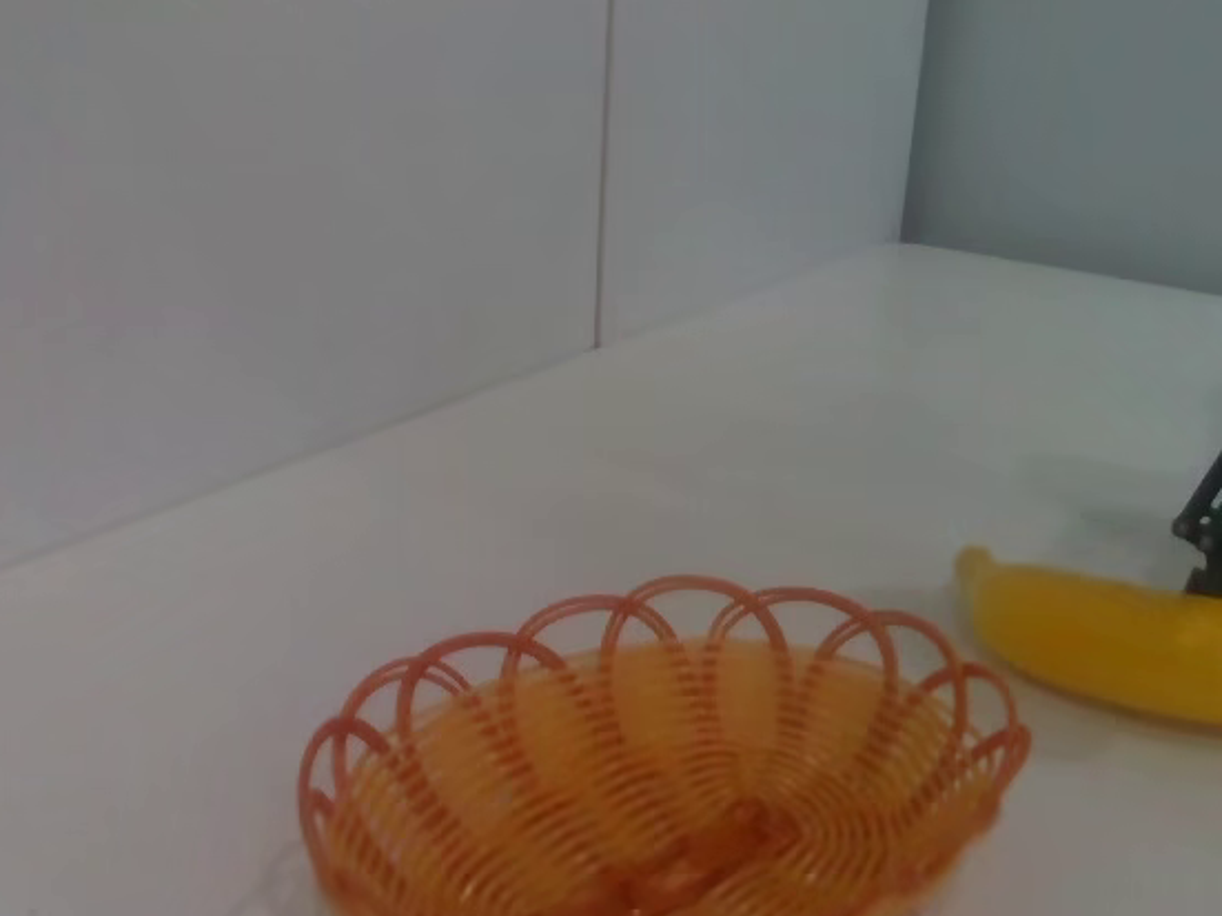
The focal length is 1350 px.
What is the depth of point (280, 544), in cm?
49.6
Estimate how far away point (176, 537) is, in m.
0.50
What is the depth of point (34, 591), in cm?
46.0
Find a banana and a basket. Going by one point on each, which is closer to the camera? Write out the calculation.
Banana: at (1101, 633), depth ≈ 39.5 cm
Basket: at (668, 792), depth ≈ 33.1 cm
Compare the depths: 33.1 < 39.5
Answer: basket
